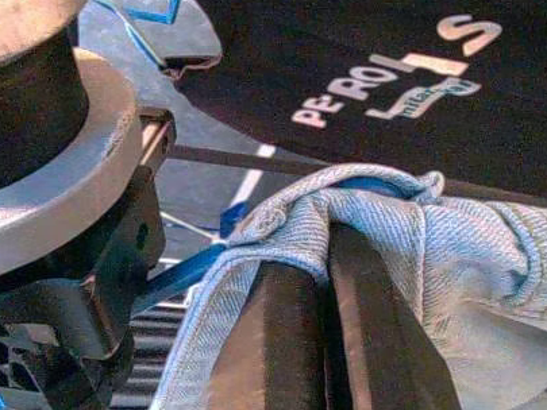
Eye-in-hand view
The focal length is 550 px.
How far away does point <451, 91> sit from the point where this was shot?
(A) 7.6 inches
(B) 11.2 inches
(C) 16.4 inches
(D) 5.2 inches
C
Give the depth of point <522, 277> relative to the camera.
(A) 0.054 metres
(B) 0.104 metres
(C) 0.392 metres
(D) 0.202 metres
B
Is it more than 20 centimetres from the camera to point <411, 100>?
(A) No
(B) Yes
B
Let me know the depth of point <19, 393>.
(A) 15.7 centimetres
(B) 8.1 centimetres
A
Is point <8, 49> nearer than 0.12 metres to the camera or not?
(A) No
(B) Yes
B
